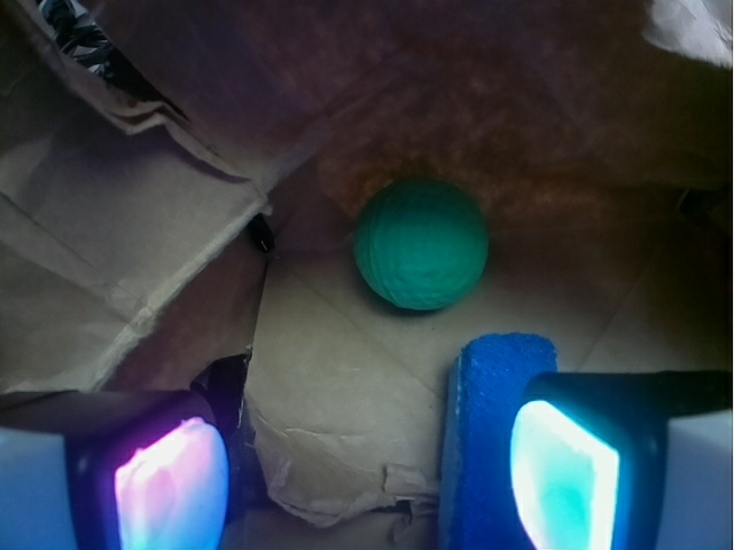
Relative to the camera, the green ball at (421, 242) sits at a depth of 10.2 cm.
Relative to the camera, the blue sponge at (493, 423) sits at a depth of 8.4 cm.
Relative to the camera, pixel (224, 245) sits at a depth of 8.1 cm.
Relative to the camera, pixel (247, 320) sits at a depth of 12.9 cm.
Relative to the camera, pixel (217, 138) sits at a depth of 7.7 cm.
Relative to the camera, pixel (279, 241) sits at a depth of 14.2 cm.
